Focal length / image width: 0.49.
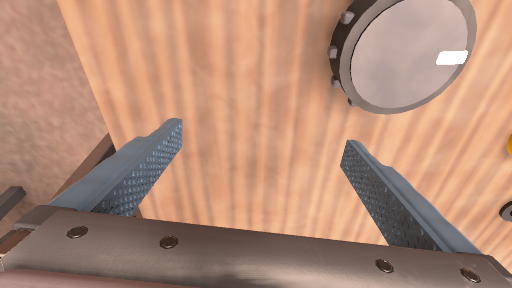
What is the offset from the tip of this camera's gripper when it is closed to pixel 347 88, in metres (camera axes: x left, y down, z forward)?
(-0.070, -0.045, 0.007)

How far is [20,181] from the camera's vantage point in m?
1.385

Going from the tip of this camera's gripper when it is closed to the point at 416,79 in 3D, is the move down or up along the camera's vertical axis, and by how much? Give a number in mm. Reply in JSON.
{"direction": "up", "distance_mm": 51}

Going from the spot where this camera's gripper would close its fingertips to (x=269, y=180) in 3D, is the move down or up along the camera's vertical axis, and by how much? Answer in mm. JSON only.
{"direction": "down", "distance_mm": 47}

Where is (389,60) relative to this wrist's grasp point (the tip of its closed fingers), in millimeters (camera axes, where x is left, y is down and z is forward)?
(-96, -63, -9)

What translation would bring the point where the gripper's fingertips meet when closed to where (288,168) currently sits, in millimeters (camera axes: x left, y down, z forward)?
(-34, 31, 110)

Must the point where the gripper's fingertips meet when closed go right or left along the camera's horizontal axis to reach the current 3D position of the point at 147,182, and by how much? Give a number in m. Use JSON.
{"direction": "left", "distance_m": 0.066}

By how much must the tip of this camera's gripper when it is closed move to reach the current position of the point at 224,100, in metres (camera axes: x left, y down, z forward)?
(0.038, -0.044, 0.058)

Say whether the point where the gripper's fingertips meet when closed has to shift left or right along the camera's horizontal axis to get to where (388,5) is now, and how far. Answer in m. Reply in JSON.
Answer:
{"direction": "right", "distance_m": 0.086}

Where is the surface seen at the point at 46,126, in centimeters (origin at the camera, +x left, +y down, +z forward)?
(95.7, -8.0, 119.1)

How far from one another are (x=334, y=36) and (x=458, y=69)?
0.100 metres

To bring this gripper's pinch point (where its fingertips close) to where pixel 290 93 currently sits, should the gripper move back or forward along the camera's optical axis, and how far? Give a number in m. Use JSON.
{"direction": "forward", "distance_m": 0.054}

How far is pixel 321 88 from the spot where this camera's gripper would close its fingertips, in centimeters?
9.5

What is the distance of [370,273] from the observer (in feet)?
0.223

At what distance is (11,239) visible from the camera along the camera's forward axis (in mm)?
76

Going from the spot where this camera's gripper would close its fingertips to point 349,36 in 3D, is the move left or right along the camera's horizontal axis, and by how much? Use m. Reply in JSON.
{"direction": "right", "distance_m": 0.063}

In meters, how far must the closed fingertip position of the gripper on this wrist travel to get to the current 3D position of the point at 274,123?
0.078

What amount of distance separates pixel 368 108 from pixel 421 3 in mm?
82

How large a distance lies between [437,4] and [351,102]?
90 mm

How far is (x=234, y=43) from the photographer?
23.4cm
